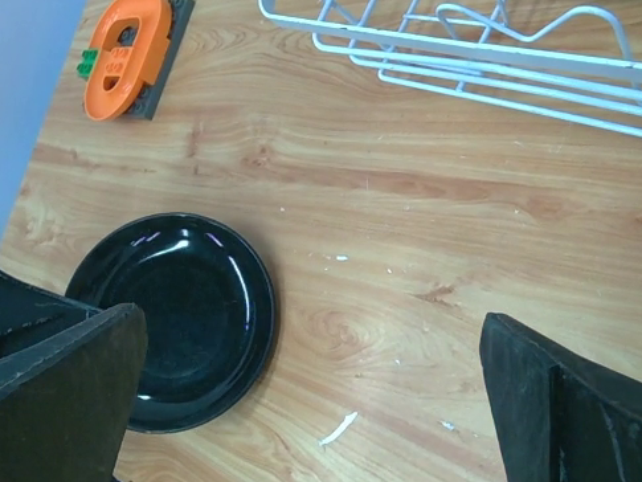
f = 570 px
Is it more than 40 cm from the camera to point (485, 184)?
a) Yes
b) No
b

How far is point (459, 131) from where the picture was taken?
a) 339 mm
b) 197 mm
a

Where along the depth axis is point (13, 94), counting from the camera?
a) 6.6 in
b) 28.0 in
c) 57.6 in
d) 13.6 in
b

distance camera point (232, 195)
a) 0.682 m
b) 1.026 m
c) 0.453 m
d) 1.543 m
c

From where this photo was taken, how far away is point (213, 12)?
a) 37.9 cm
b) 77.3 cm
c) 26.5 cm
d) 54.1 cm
d

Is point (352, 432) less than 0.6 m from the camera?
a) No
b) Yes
b

